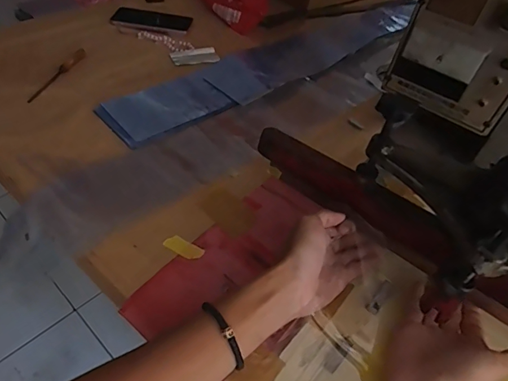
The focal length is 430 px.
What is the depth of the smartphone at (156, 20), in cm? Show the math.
Edges: (112, 15), (190, 26)
Physical size across the view ~ 16.4 cm
Size in pixels = sqrt((190 - 112)**2 + (26 - 15)**2) = 79 px
Distance = focal length * physical size / size in pixels = 430 * 16.4 / 79 = 89.3 cm
